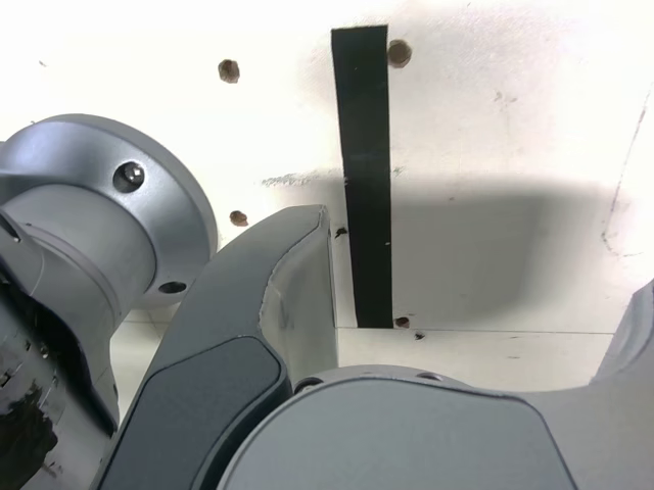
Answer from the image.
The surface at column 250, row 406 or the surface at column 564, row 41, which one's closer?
the surface at column 250, row 406
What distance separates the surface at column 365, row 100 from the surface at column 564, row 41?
roughly 7.0 centimeters
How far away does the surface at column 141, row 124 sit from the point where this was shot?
roughly 16.9 centimeters
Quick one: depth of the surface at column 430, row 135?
roughly 15.8 centimeters
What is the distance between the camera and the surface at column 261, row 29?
roughly 14.3 centimeters
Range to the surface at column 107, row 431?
roughly 15.9 centimeters
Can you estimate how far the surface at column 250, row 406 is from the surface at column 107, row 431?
roughly 13.0 centimeters
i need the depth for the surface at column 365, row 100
roughly 15.3 centimeters
